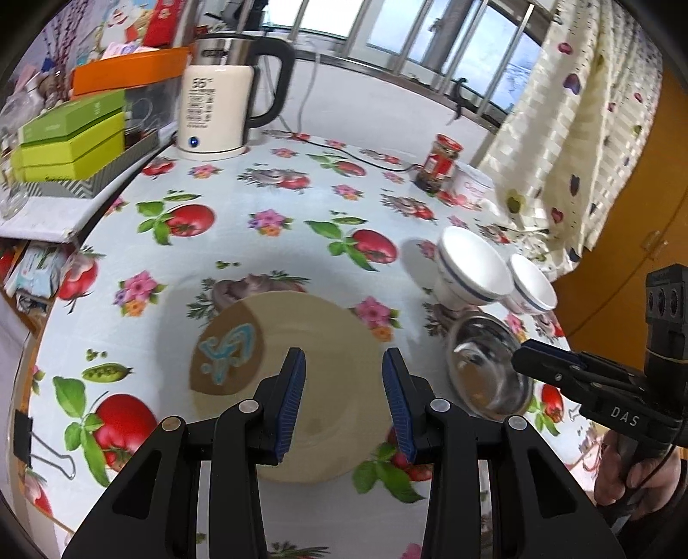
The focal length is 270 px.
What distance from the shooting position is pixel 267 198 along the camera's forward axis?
355 mm

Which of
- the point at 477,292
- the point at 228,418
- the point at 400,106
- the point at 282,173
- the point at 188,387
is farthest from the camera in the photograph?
the point at 400,106

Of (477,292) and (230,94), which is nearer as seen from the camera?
(477,292)

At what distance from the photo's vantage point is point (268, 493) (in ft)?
0.464

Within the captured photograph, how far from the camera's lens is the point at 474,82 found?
558mm

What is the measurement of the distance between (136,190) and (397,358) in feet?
1.359

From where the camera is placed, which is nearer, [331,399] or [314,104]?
[331,399]

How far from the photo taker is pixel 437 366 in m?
0.256

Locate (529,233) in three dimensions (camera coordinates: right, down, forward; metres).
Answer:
(0.559, -0.167, 0.636)

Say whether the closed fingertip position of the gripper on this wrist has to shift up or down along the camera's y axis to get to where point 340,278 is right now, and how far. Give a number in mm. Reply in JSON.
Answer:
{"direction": "up", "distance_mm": 47}

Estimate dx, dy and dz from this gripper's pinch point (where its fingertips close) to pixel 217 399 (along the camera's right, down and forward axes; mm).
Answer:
(-82, 38, 20)

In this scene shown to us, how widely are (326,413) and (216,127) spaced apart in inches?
17.70

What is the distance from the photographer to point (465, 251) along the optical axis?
31.9cm

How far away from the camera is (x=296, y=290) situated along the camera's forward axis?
0.268 meters

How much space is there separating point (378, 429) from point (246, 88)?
507 mm

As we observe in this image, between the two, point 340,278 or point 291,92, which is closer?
point 340,278

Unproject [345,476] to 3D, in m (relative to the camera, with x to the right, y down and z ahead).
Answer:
(0.002, 0.143, 0.165)

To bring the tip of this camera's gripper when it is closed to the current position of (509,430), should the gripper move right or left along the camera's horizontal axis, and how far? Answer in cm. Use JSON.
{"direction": "right", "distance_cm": 5.0}

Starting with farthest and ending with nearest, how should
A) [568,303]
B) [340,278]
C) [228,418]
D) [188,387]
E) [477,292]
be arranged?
[568,303], [340,278], [477,292], [188,387], [228,418]

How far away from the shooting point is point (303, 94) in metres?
0.534

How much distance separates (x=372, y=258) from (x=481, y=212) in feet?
1.522

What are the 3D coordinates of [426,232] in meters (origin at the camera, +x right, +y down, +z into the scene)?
(0.143, -0.095, 0.426)

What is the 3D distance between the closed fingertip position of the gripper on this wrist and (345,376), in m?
0.079

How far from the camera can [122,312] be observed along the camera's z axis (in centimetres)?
18.5

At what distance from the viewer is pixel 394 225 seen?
1.339ft

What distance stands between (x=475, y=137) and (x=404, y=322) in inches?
27.42

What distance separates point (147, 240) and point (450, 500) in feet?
1.109
